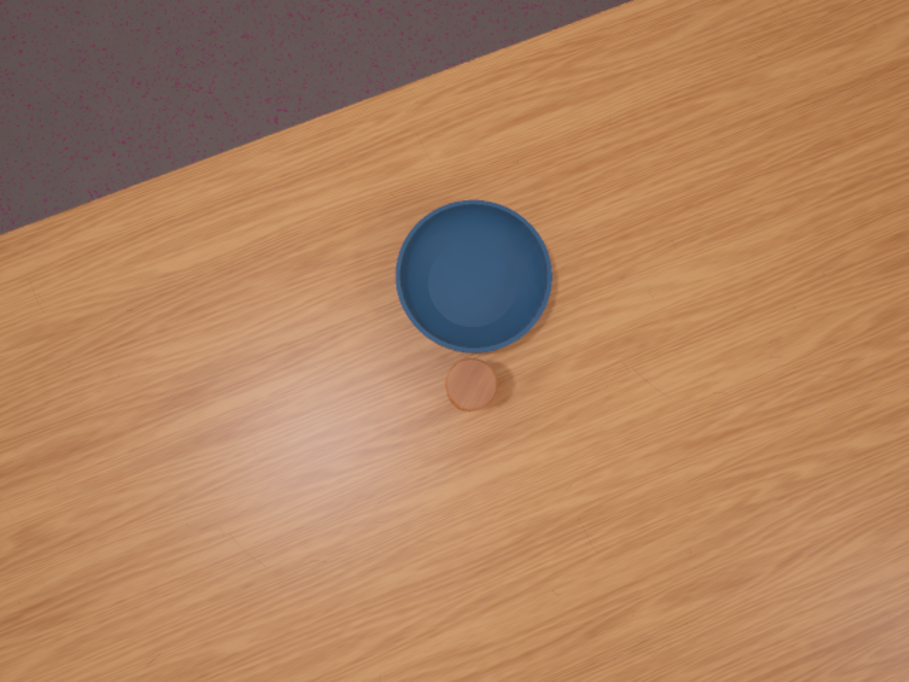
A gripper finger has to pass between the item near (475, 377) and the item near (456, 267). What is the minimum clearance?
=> 0.6 cm
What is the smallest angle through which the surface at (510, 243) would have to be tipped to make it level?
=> 34°
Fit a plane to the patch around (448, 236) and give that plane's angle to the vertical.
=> 58°
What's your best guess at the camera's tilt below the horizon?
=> 82°
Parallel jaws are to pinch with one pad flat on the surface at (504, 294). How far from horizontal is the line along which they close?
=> 90°
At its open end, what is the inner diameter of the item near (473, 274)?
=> 9.2 cm
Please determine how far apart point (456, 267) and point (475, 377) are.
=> 8.8 cm
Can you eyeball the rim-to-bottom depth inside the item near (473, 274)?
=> 2.2 cm
